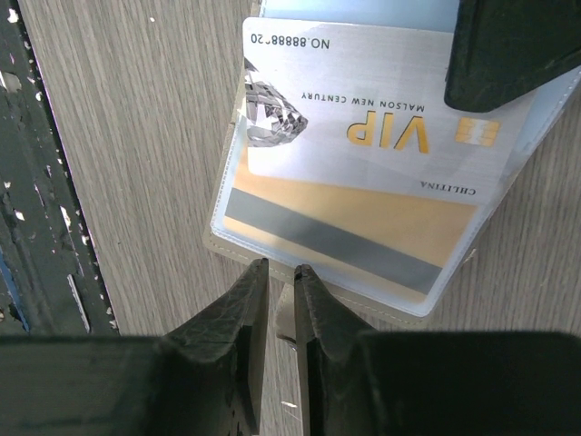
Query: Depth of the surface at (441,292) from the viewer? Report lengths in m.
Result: 0.156
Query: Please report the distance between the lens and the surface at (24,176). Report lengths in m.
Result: 0.189
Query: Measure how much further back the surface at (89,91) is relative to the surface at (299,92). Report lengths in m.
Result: 0.035
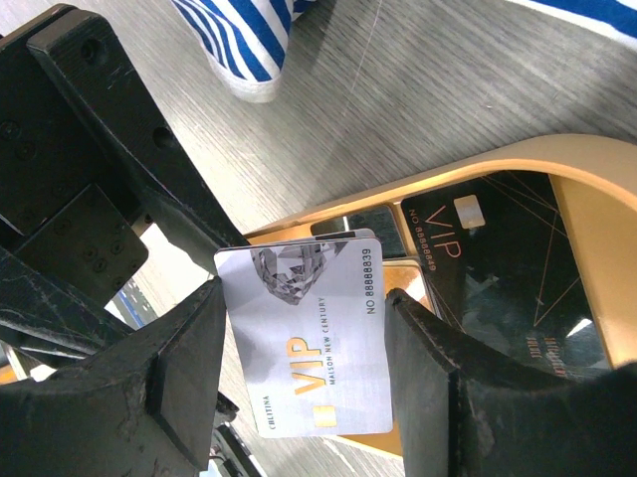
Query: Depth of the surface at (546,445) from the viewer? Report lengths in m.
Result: 0.051
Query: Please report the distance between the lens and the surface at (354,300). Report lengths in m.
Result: 0.143
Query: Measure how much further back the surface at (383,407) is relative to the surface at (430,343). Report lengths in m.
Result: 0.068
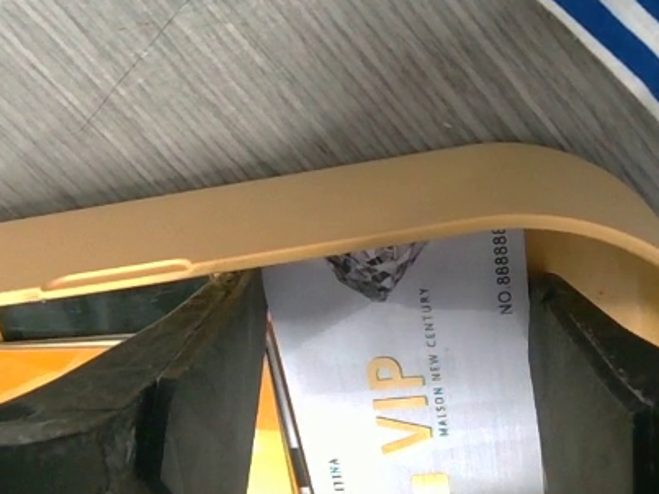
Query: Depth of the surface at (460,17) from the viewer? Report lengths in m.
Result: 0.129
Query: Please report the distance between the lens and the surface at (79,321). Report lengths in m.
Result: 0.169
